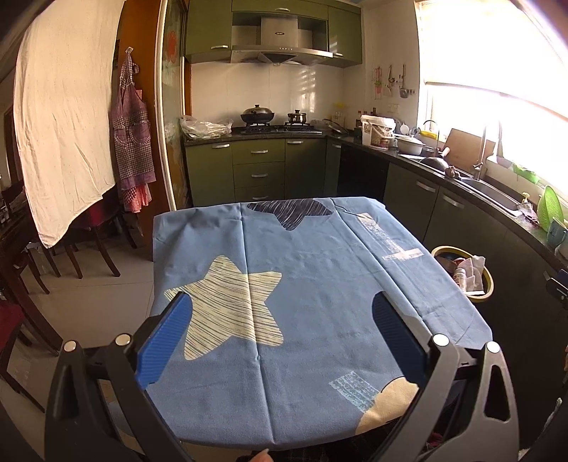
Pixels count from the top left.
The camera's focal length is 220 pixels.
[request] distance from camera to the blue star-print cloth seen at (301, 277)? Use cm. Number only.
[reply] 39.2
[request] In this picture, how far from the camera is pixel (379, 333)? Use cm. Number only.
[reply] 28.0
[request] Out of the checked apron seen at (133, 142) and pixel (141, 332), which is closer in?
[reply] pixel (141, 332)
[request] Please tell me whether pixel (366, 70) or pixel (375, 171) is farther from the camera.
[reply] pixel (366, 70)
